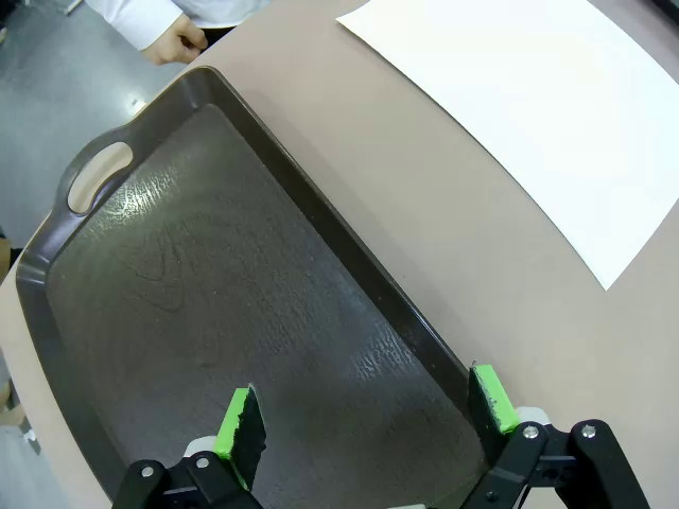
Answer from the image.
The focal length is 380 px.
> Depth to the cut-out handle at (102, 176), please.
About 0.293 meters.
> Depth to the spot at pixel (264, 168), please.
About 0.268 meters.
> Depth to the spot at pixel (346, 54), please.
About 0.278 meters.
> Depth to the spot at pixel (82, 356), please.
About 0.275 meters.
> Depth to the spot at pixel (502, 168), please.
About 0.242 meters.
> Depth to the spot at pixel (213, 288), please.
About 0.261 meters.
